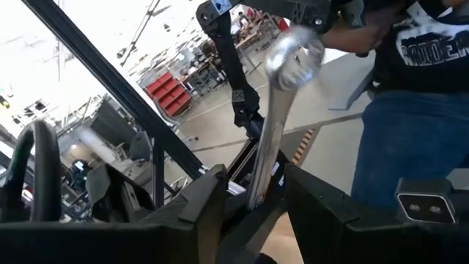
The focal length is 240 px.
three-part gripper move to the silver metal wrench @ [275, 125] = Right: 0.01 meters, then up: 0.02 meters, then forward: 0.00 meters.
